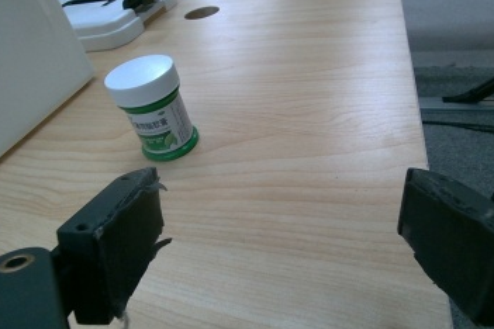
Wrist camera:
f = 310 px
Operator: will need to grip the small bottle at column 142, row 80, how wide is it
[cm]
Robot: Looks like 3.2 cm.
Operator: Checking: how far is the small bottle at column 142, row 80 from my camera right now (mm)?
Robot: I'd estimate 163 mm.
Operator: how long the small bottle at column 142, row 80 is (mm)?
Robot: Roughly 62 mm at its longest.
